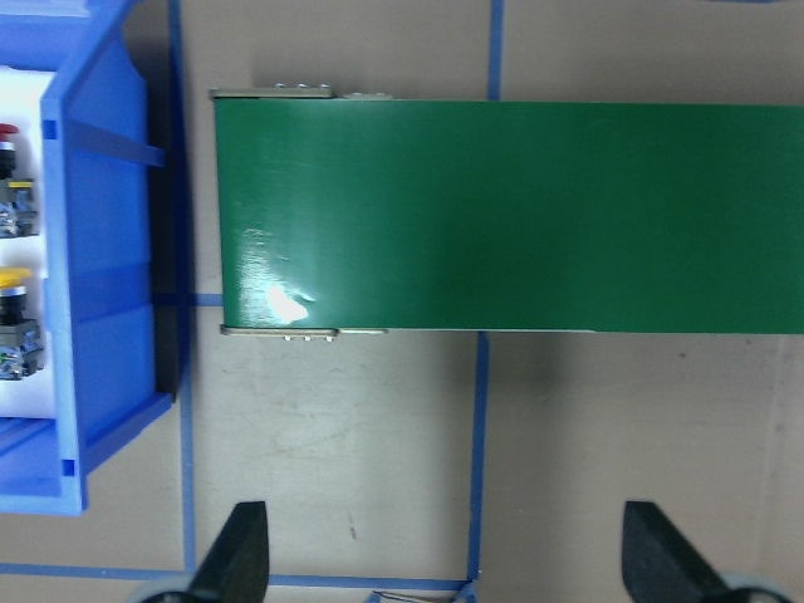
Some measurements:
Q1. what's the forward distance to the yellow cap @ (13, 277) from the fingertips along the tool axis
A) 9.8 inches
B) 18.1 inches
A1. A

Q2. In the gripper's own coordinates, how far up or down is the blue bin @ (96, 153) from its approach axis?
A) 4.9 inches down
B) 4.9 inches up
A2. B

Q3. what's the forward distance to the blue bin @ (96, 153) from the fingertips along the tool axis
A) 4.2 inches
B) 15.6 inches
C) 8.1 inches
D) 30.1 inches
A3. C

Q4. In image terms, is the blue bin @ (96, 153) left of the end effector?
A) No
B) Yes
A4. B

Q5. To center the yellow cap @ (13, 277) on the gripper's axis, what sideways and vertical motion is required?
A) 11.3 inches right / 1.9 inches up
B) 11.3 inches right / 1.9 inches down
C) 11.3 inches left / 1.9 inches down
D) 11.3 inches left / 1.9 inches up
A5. D

